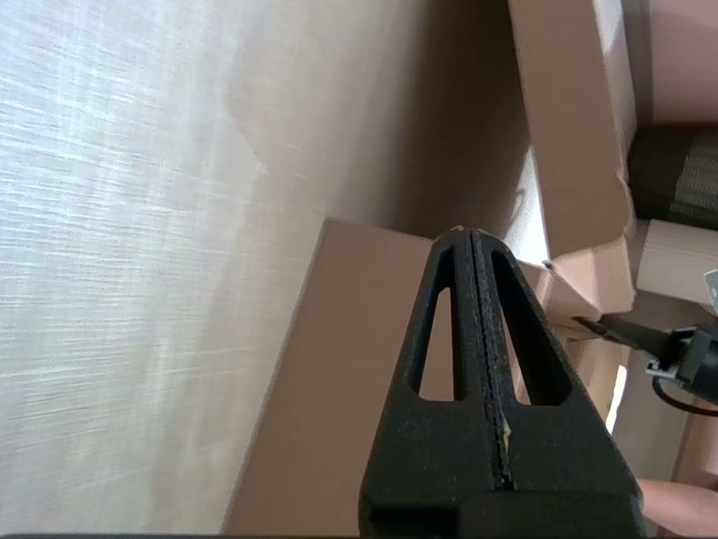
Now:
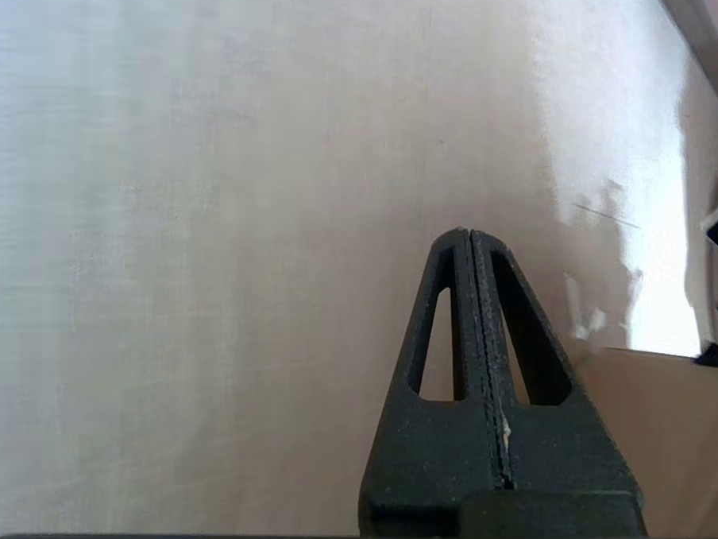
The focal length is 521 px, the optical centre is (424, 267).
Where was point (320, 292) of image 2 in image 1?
[304, 80]
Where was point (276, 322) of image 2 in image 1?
[264, 89]
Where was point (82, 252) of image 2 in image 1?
out of view
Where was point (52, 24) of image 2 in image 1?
out of view
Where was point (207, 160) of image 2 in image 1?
out of view
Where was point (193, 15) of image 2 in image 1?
out of view
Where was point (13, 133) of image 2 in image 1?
out of view
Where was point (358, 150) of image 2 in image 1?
out of view
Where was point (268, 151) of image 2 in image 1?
out of view
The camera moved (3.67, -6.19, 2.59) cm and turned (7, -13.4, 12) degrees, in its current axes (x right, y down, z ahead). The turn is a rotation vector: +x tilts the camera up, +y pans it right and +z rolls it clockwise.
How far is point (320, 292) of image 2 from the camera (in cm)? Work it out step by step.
In image 1: (304, 80)
Lens distortion: small
Corrected for the turn = (304, 80) rotated by (-7, 13.4, -12) degrees = (402, 168)
Parallax in y = 168 − 292 = -124 px
Pixels from centre = 168 − 267 = -99 px
Depth = (focal length × move down − pixels from centre × move ahead) ÷ parallax = (521 × (-6.19) − (-99) × 2.59) ÷ (-124) = (-3224.99 − (-256.41)) ÷ (-124) = -2968.58 ÷ (-124) = 23.9 cm
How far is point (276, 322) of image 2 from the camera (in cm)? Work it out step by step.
In image 1: (264, 89)
Lens distortion: small
Corrected for the turn = (264, 89) rotated by (-7, 13.4, -12) degrees = (368, 186)
Parallax in y = 186 − 322 = -136 px
Pixels from centre = 186 − 267 = -81 px
Depth = (focal length × move down − pixels from centre × move ahead) ÷ parallax = (521 × (-6.19) − (-81) × 2.59) ÷ (-136) = (-3224.99 − (-209.79)) ÷ (-136) = -3015.2 ÷ (-136) = 22.2 cm
